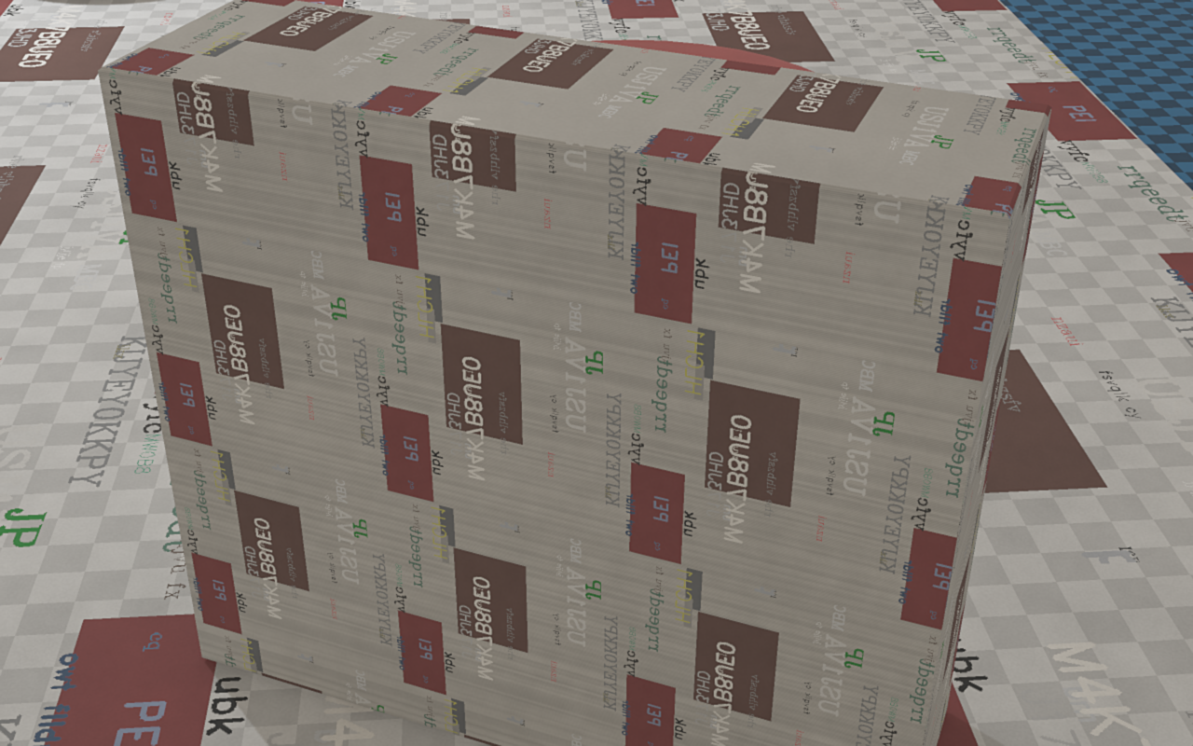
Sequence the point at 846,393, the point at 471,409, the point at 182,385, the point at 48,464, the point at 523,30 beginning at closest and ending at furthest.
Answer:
the point at 846,393
the point at 471,409
the point at 182,385
the point at 48,464
the point at 523,30

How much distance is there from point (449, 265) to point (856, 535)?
0.11m

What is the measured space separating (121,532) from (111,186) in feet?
0.92

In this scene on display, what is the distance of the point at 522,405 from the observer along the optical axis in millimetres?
343

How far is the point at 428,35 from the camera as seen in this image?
0.36 m

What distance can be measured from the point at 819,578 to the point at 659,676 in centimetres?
5.6

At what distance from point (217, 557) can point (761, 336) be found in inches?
7.13

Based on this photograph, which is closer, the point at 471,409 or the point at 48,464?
the point at 471,409

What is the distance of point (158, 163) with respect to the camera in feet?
1.14

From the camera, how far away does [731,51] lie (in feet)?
2.74

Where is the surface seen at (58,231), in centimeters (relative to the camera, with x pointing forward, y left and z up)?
(67.5, 24.4, 6.4)

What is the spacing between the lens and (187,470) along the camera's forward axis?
1.304 ft

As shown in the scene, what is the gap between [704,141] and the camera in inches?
12.05

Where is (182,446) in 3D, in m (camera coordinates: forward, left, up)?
(0.394, 0.109, -0.019)

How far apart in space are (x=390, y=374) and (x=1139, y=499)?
0.922 ft

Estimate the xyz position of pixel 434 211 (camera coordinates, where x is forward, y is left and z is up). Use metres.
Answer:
(0.325, 0.035, 0.035)

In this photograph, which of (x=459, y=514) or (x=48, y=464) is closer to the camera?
(x=459, y=514)

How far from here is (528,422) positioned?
0.34m

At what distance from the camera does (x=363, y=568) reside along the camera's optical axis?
1.281 feet

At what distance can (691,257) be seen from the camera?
0.31 m

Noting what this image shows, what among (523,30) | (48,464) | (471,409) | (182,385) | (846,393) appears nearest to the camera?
(846,393)

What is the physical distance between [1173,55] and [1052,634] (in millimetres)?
3039
